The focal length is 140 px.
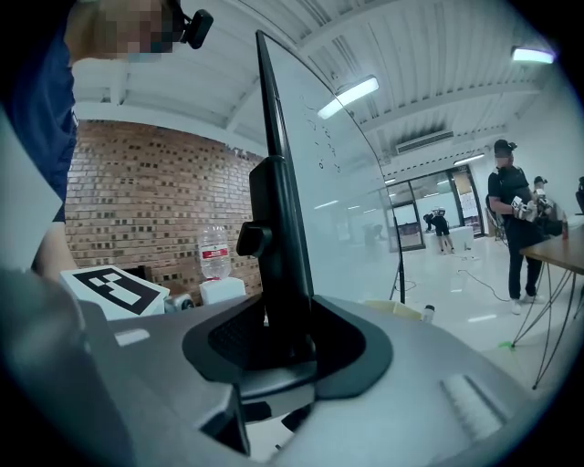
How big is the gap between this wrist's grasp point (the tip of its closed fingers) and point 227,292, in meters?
0.866

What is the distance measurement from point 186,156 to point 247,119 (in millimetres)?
835

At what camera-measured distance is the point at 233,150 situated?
1320mm

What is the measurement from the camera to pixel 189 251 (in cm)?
89.8

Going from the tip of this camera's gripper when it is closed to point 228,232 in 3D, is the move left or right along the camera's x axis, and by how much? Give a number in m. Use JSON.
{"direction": "left", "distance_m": 0.567}

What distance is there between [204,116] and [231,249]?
1.482 meters

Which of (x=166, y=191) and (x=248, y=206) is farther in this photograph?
(x=248, y=206)

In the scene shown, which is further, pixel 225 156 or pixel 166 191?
pixel 225 156

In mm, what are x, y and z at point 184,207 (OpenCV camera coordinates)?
(-846, -180, 916)

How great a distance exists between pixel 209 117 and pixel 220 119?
13.4 cm

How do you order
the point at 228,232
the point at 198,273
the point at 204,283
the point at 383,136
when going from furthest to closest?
the point at 383,136 → the point at 228,232 → the point at 198,273 → the point at 204,283

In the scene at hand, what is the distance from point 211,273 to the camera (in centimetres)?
80.3

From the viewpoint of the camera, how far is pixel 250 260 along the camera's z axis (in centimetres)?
128.7

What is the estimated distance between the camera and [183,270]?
2.760 ft

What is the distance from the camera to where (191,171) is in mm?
973

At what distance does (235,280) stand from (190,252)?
0.430 meters

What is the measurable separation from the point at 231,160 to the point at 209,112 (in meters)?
0.672

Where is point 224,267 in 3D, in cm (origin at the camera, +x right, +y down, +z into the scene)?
(-45.8, 25.4, 86.5)

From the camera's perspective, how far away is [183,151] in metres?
0.926

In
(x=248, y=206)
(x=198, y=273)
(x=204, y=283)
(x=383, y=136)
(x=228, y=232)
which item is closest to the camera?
(x=204, y=283)

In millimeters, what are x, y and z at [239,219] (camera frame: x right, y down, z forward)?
(-510, -106, 1278)

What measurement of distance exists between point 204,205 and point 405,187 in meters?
4.604

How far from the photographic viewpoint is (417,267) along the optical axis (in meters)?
2.048

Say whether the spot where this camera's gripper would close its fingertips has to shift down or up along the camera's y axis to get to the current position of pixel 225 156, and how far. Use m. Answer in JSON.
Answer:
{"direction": "up", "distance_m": 0.820}

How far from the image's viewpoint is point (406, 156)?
194.3 centimetres

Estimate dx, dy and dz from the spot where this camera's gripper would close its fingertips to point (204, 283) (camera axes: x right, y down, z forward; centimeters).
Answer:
(-57.1, 29.7, 68.2)

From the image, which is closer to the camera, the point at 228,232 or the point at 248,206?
the point at 228,232
